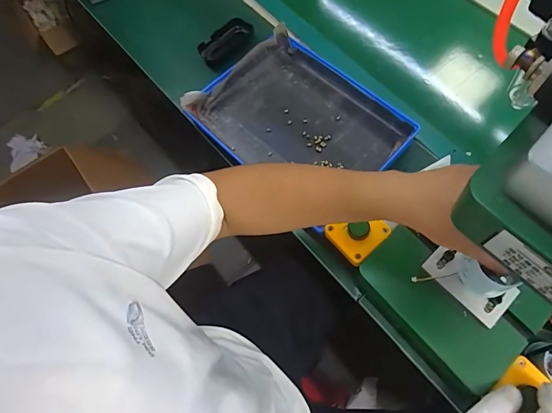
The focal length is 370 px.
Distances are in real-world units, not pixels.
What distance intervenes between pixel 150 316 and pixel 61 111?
1.643 m

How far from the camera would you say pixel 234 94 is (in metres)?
0.664

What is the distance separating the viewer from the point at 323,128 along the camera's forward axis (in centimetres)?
60.8

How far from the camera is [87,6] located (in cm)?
81.0

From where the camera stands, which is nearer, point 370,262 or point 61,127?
point 370,262

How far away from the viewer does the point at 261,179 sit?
0.399 m

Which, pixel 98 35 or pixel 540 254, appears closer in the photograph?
pixel 540 254

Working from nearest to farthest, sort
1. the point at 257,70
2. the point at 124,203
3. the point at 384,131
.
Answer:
the point at 124,203 → the point at 384,131 → the point at 257,70

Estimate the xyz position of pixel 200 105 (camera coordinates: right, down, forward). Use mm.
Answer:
(-125, -175, 647)

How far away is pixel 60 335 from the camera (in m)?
0.246

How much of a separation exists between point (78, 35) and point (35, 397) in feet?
5.669

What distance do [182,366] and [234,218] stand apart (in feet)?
0.492

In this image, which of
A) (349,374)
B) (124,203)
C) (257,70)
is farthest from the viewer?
(349,374)

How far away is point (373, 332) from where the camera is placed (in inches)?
45.10

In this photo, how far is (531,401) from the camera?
0.374 meters

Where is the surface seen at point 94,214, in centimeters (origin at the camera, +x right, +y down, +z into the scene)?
(-14.4, 0.4, 32.2)

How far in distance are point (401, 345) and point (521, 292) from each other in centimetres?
16.5

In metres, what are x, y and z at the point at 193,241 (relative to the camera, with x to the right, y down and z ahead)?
(-0.082, 0.035, 0.401)

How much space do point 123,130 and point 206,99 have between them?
1.120 m

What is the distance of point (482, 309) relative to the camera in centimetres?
41.4

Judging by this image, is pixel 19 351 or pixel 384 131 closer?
pixel 19 351

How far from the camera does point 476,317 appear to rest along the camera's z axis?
16.37 inches

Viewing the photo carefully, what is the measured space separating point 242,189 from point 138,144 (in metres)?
1.367
